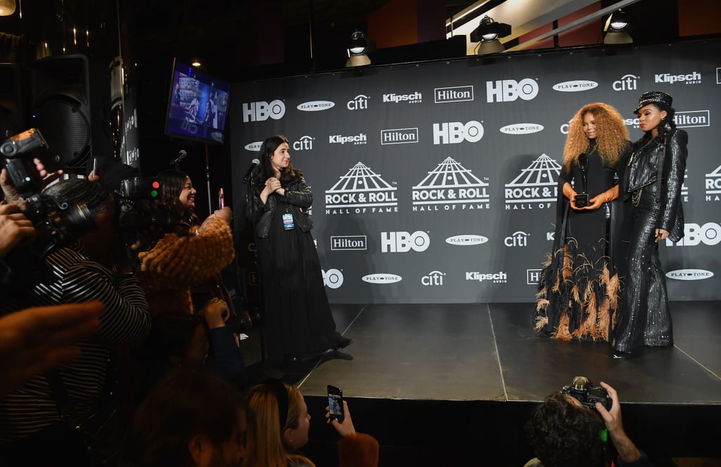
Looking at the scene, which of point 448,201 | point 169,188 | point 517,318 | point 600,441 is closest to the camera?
point 600,441

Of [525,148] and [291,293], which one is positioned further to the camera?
[525,148]

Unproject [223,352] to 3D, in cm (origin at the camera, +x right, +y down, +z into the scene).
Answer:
(-45, 39, 168)

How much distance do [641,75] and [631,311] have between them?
2770mm

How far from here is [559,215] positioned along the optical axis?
162 inches

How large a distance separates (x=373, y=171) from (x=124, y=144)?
8.33ft

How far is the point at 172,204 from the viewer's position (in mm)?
2662

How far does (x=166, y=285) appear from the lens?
2.08m

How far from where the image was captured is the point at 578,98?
17.0ft

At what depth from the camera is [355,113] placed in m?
5.69

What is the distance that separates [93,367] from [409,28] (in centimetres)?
582

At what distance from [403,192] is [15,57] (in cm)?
362

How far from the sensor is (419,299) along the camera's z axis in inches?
220

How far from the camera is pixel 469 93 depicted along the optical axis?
17.8 feet

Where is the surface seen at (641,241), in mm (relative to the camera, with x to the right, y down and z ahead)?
(1945, 54, 3527)

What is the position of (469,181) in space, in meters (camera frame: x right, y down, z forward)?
(1.16, -0.56, 5.43)

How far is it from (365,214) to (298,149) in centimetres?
109

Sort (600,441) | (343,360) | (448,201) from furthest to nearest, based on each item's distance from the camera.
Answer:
(448,201)
(343,360)
(600,441)

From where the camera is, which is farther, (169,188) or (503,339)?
(503,339)

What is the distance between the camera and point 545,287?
161 inches

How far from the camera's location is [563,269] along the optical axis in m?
3.93

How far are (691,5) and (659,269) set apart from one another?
3.46m

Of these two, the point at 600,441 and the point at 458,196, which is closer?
the point at 600,441
